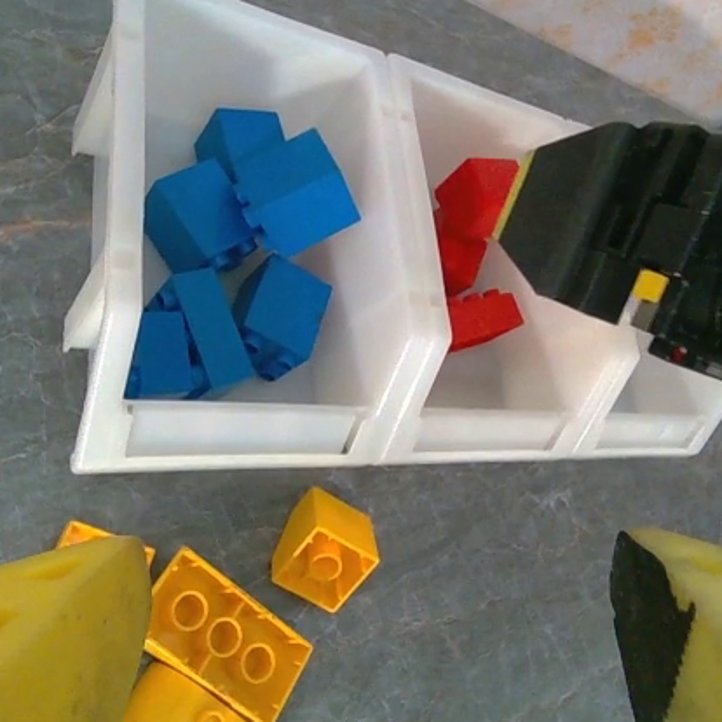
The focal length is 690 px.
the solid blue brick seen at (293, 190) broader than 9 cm No
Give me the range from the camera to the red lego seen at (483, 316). 35.5 cm
